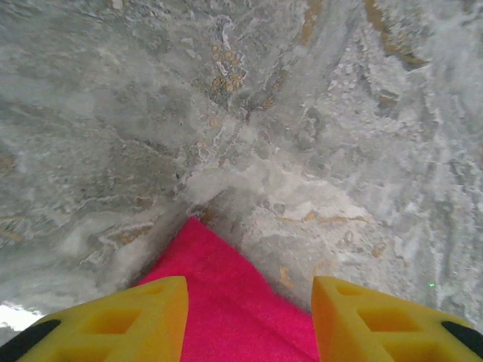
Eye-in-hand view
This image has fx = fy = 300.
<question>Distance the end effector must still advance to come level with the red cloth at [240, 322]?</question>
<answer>21 mm.</answer>
